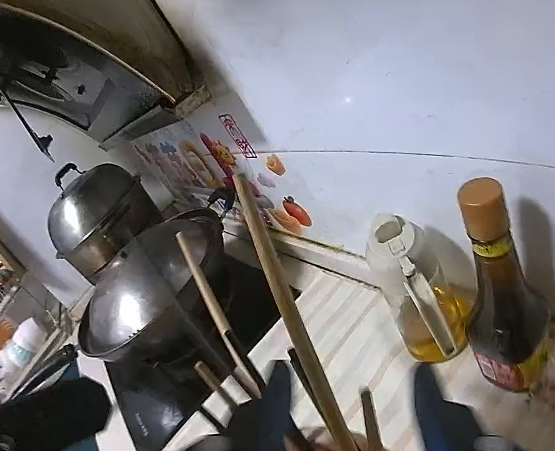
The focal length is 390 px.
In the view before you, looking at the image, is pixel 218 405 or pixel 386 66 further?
pixel 218 405

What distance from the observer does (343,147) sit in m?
0.400

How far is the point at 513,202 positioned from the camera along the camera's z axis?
26.9cm

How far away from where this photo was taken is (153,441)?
0.553 metres

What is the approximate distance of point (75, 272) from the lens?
116.7 cm

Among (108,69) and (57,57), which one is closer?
(108,69)

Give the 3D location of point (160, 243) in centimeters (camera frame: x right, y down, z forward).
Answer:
(-20.6, 2.7, 65.9)

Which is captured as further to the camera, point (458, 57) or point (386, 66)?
point (386, 66)

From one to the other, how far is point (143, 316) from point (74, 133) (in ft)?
2.573

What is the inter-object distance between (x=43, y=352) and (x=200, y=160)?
873mm

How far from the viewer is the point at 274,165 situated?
55.4 centimetres

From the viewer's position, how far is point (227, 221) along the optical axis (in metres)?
0.923

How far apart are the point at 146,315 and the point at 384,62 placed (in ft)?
1.628

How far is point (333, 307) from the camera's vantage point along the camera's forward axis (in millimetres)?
569

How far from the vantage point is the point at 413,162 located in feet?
1.092

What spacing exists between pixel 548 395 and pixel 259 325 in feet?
1.497

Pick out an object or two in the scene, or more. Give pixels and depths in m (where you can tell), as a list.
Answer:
- dark sauce bottle (505, 299): 0.263 m
- oil dispenser (420, 286): 0.328 m
- range hood (10, 61)
- chopsticks (336, 425)

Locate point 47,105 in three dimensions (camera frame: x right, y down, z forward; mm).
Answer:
(-670, -355, 937)
